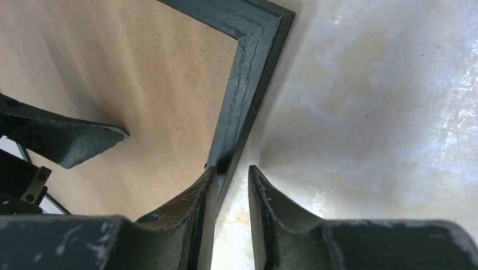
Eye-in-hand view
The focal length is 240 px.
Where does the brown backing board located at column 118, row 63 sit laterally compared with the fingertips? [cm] 7.5 to the left
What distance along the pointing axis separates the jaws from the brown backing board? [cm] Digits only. 5.8
